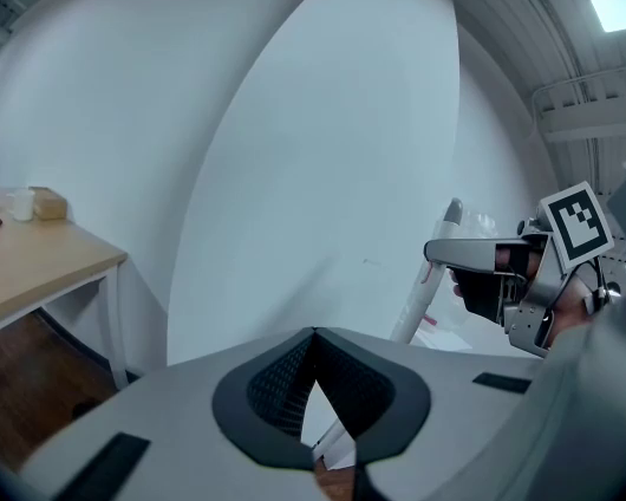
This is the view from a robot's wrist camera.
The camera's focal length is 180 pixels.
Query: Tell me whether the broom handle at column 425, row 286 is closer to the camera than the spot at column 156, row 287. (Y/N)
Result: Y
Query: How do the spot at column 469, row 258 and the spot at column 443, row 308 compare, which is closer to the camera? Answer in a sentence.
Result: Between the spot at column 469, row 258 and the spot at column 443, row 308, the one closer to the camera is the spot at column 469, row 258.
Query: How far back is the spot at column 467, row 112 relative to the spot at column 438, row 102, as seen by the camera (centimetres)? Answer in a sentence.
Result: Relative to the camera, the spot at column 467, row 112 is deeper than the spot at column 438, row 102 by 29.2 cm.
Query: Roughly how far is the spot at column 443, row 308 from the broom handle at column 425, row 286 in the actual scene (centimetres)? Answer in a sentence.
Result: Measured point to point, the spot at column 443, row 308 and the broom handle at column 425, row 286 are 49.4 cm apart.
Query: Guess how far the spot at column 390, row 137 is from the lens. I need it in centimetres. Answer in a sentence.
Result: From the lens, the spot at column 390, row 137 is about 32.4 cm away.
